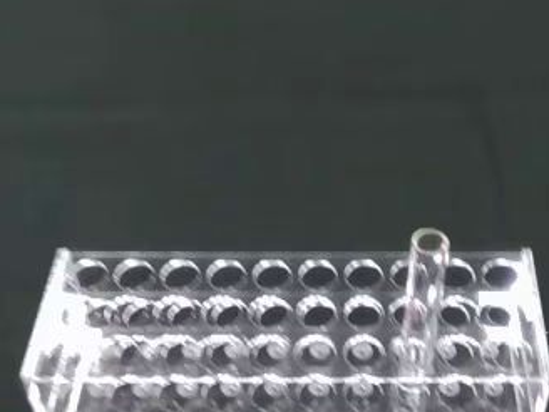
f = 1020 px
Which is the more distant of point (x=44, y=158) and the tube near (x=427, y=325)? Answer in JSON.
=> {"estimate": "point (x=44, y=158)"}
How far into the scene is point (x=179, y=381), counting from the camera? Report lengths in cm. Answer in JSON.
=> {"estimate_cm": 51.0}
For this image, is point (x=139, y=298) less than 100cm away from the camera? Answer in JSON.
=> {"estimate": true}
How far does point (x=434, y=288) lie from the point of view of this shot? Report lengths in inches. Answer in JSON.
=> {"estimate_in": 17.8}
